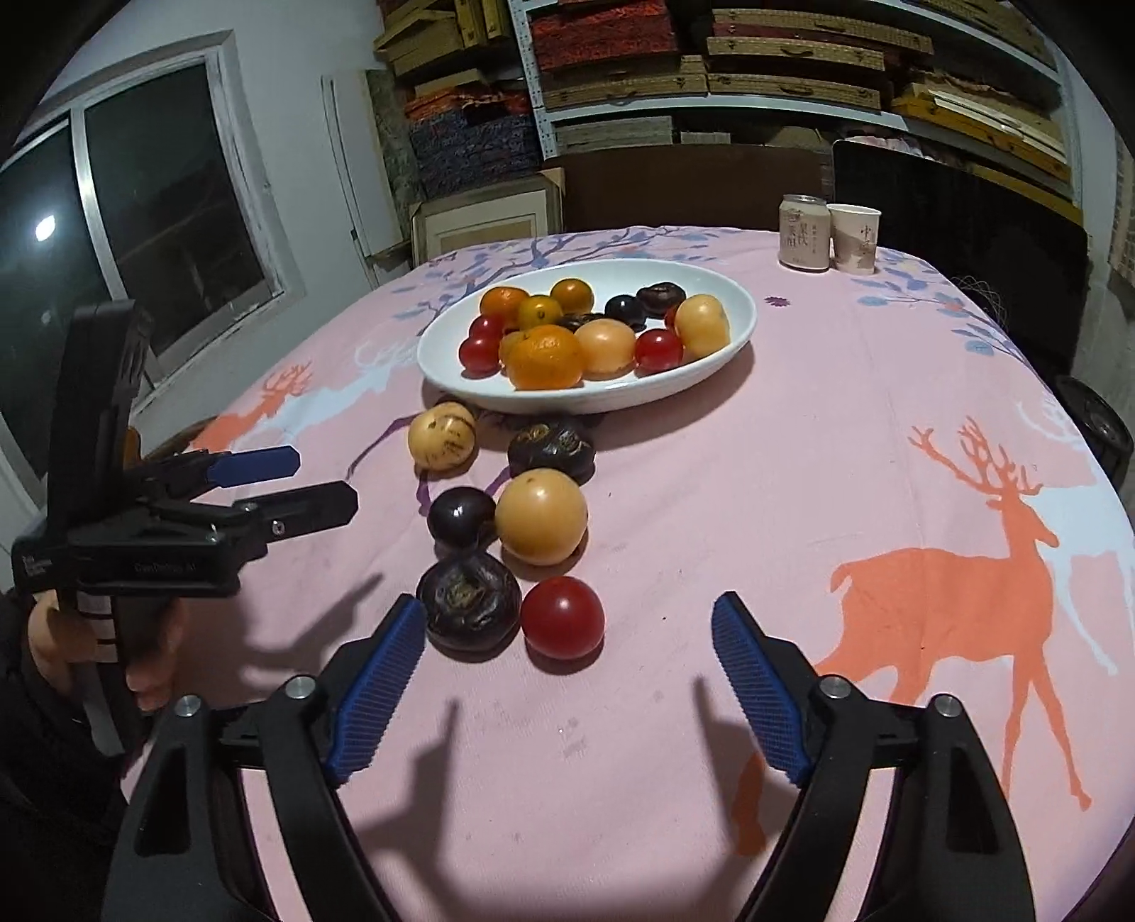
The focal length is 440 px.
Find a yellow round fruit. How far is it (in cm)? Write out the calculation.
Position in the image: (541, 507)
Edges: (516, 556), (566, 475)
Span in the image = sqrt((566 - 516)^2 + (556 - 475)^2) = 95 px
True span: about 3.9 cm
Depth = focal length * true span / span in the image = 440 * 3.9 / 95 = 18.1 cm
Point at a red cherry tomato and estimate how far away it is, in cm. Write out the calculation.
Position in the image: (561, 609)
Edges: (547, 579), (577, 658)
Span in the image = sqrt((577 - 547)^2 + (658 - 579)^2) = 85 px
True span: about 3.0 cm
Depth = focal length * true span / span in the image = 440 * 3.0 / 85 = 15.5 cm
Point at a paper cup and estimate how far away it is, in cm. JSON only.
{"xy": [853, 222], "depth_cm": 36.1}
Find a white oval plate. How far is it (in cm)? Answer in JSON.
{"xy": [608, 276], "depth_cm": 39.8}
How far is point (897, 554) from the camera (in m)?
0.154
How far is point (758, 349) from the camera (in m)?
0.298
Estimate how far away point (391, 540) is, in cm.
21.6
